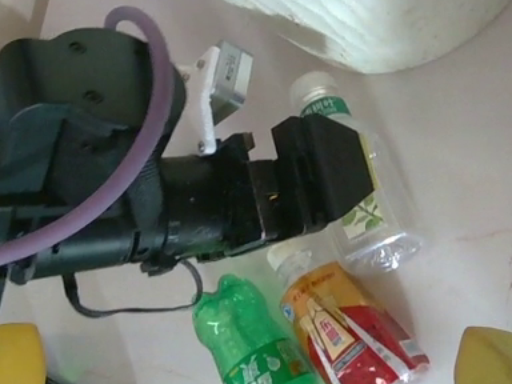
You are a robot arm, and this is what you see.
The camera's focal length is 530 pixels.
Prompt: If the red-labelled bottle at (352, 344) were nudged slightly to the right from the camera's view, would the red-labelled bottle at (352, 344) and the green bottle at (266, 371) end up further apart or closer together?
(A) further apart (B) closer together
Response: A

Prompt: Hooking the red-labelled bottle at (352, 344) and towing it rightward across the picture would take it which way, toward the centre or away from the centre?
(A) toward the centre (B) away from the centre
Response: B

